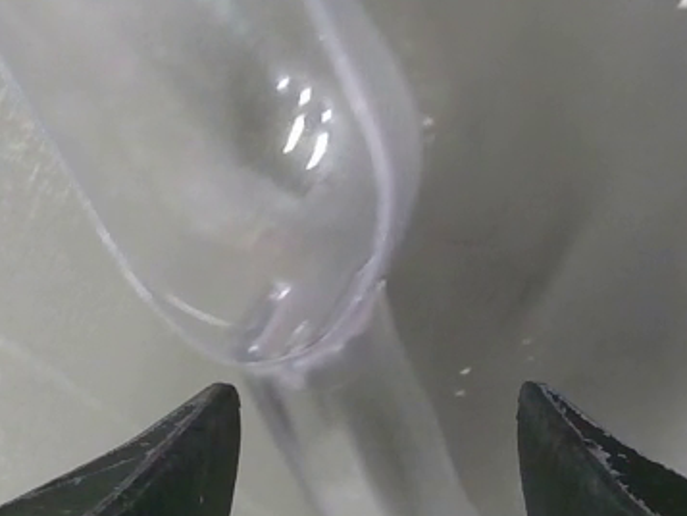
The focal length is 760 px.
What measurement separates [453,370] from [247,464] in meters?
0.057

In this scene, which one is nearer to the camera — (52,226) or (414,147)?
(414,147)

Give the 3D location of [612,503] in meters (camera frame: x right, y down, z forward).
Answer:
(0.032, 0.029, 0.085)

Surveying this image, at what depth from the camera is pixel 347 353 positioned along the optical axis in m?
0.167

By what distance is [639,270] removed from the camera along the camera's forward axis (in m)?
0.145

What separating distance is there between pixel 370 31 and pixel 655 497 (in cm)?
10.1

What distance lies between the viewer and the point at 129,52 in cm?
16.3

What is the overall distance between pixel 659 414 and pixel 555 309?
3.1cm

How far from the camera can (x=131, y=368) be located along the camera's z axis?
0.184 meters

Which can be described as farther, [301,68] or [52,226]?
[52,226]

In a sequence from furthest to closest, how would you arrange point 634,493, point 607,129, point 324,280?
point 324,280 → point 607,129 → point 634,493

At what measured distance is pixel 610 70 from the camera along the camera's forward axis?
5.44 inches

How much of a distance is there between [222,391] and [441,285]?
50 mm

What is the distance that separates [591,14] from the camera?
13.7 cm

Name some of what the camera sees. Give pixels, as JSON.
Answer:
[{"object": "clear plastic scoop", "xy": [204, 122]}]

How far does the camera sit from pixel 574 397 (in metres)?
0.155

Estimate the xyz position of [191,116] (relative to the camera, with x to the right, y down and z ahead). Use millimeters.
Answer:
(-32, -29, 163)

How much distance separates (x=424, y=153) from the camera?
152mm
